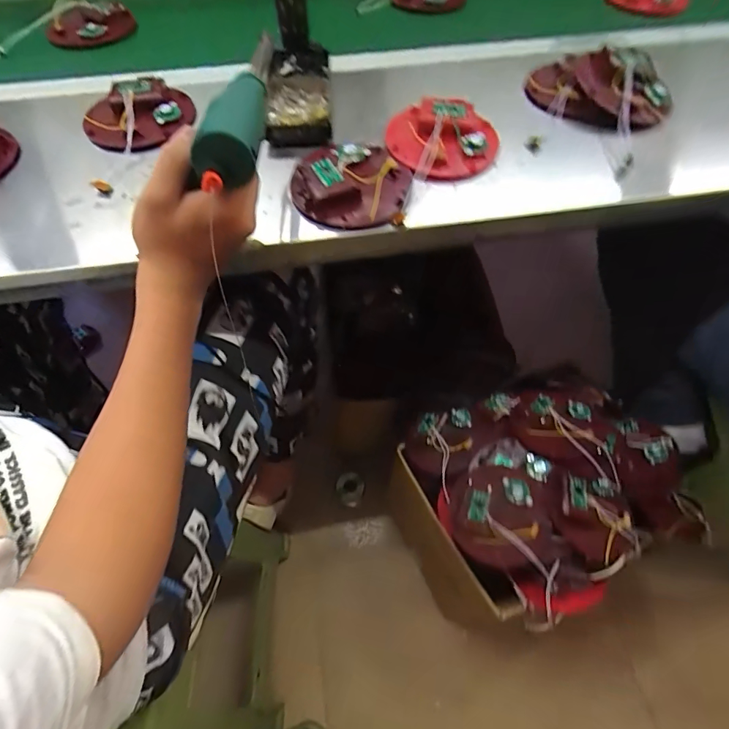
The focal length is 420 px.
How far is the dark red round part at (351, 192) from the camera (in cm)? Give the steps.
Opposite edges: (289, 187), (411, 187)
Real size ≈ 12.3 cm
Apparent size = 411 − 289 = 122 px
Distance from the camera = focal length × real size ÷ apparent size = 420 × 12.3 ÷ 122 = 42.3 cm
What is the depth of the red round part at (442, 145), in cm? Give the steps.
Opposite edges: (384, 141), (499, 141)
Real size ≈ 12.3 cm
Apparent size = 499 − 384 = 115 px
Distance from the camera = focal length × real size ÷ apparent size = 420 × 12.3 ÷ 115 = 44.9 cm
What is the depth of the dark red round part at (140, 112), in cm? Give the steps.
Opposite edges: (82, 126), (194, 104)
Real size ≈ 12.9 cm
Apparent size = √((194 − 82)² + (126 − 104)²) = 114 px
Distance from the camera = focal length × real size ÷ apparent size = 420 × 12.9 ÷ 114 = 47.5 cm
